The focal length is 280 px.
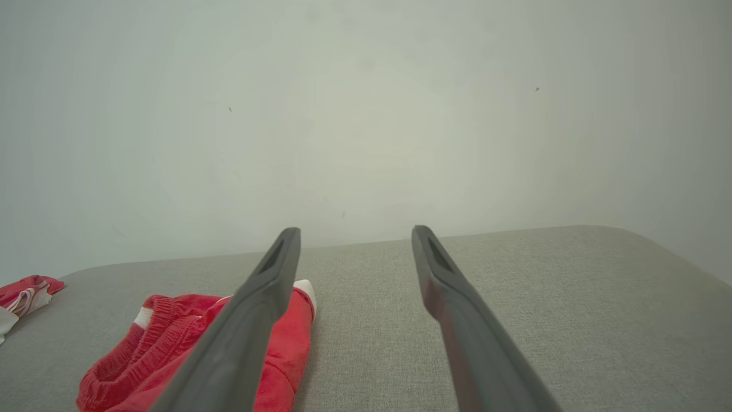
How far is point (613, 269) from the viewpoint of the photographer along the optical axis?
32.2cm

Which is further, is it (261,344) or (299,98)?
(299,98)

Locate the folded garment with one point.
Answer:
(132, 348)

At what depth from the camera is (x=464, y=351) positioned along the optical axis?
2.61 inches

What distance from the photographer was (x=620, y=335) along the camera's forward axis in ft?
0.769

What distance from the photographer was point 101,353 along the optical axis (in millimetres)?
285

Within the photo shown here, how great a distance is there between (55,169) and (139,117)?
0.971 ft

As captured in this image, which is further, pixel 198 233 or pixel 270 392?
pixel 198 233

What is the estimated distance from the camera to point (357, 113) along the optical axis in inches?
21.08

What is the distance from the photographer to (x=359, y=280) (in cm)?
35.4

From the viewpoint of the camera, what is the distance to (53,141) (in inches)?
24.35

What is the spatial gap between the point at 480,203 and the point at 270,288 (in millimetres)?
554

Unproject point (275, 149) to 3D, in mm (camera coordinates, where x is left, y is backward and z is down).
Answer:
(182, -572, -112)

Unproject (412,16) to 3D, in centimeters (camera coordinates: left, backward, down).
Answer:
(-8.1, -47.6, -32.2)

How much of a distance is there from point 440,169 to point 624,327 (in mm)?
371

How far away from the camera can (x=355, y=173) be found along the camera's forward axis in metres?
0.574

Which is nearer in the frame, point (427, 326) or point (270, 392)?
point (270, 392)

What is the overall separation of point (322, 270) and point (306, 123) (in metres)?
0.300
